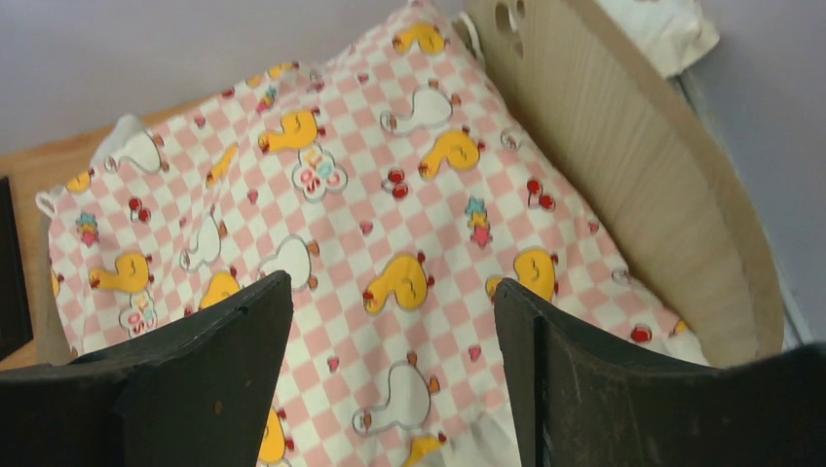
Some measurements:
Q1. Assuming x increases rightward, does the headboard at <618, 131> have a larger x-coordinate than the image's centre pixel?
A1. Yes

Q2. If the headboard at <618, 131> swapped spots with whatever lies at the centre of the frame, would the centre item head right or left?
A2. Right

